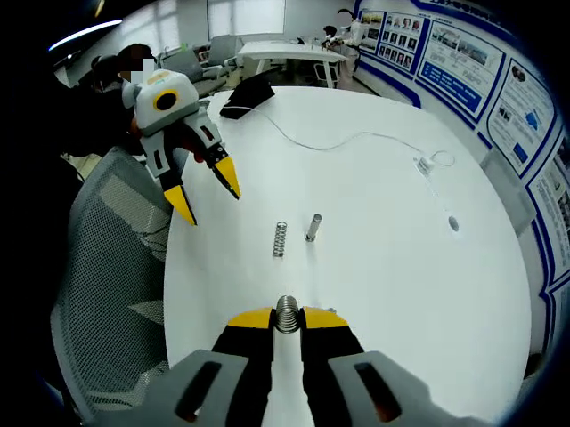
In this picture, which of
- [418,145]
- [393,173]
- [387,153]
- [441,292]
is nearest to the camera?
[441,292]

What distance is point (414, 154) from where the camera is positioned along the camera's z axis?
0.438 meters

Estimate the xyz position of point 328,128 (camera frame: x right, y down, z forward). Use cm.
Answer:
(10.7, -24.5, 45.4)

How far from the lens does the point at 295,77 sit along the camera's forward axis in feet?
7.395

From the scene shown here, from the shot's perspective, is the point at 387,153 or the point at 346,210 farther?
the point at 387,153

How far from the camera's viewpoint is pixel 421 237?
11.64 inches

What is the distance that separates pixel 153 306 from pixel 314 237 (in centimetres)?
42.9

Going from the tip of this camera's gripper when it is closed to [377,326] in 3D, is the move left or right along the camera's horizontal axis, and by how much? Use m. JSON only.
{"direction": "right", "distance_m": 0.124}

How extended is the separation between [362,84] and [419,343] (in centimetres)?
428.5

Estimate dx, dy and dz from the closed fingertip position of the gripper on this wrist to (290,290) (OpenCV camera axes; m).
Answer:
(-0.001, 0.034, 0.118)

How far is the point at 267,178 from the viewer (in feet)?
1.131

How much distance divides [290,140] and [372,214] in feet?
0.818

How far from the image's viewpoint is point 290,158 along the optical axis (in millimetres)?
377

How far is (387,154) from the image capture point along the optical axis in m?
0.418

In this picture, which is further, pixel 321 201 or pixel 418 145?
pixel 418 145

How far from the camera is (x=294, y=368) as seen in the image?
0.612 ft

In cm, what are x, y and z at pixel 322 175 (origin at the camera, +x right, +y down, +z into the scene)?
(6.8, -8.7, 35.6)

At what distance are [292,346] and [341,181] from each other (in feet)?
0.980

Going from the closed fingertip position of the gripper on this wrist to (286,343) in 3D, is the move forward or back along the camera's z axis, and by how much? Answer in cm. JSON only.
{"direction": "forward", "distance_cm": 7.9}

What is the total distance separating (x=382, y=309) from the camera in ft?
0.756

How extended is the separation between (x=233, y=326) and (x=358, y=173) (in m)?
0.371

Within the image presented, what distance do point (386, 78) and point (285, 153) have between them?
3.379 metres

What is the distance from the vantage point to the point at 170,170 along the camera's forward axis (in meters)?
0.170

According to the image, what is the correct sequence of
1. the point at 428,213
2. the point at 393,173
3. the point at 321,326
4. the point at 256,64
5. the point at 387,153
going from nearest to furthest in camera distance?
the point at 321,326 → the point at 428,213 → the point at 393,173 → the point at 387,153 → the point at 256,64

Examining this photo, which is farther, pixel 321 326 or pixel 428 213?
pixel 428 213

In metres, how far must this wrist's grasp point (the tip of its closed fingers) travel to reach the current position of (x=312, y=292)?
0.127

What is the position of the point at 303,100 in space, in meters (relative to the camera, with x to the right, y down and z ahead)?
(0.051, -0.413, 0.550)
